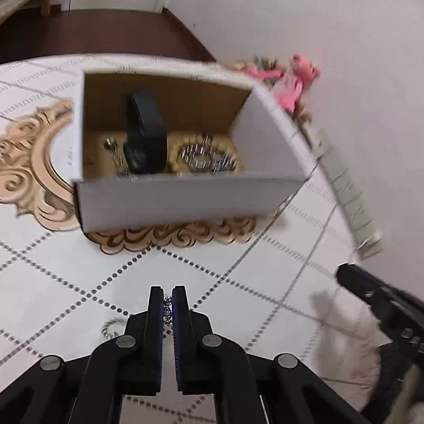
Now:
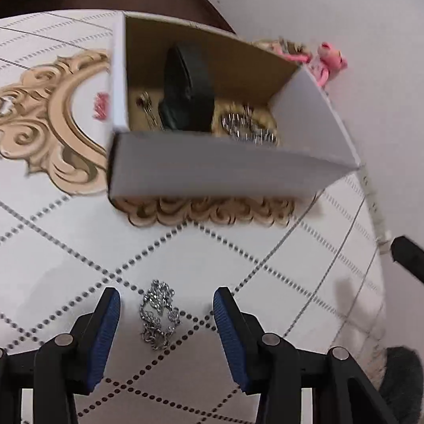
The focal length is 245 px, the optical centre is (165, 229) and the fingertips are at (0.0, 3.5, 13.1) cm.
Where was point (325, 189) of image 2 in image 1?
[290, 202]
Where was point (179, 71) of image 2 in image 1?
[136, 116]
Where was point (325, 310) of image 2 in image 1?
[298, 315]
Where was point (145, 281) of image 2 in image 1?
[116, 299]
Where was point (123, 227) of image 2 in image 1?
[95, 255]
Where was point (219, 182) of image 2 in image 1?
[176, 212]
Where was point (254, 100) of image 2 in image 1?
[213, 128]
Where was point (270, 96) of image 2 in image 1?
[230, 122]
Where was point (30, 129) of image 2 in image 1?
[17, 176]
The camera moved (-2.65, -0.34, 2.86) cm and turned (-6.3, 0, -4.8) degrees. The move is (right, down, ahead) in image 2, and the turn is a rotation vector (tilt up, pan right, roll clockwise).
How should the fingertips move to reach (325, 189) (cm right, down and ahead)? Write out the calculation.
Match in image 1: (290, 202)
Lens distortion: too large to triangulate
Estimated depth ≈ 22.5 cm
Right of the camera ≈ 17.7 cm
Down from the camera ≈ -4.4 cm
Offset = (right, down, depth) − fingertips = (17.7, -4.4, 22.5) − (0.0, 3.5, 13.1) = (17.7, -7.9, 9.4) cm
Between the fingers? no
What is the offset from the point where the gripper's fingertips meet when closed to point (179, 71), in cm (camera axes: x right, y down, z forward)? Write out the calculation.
Match in image 1: (136, 116)
Lens distortion: too large to triangulate
Estimated depth ≈ 15.1 cm
Right of the camera ≈ 1.1 cm
Down from the camera ≈ -11.5 cm
Offset = (right, down, depth) − fingertips = (1.1, -11.5, 15.1) − (0.0, 3.5, 13.1) = (1.1, -15.0, 2.0) cm
Between the fingers? no
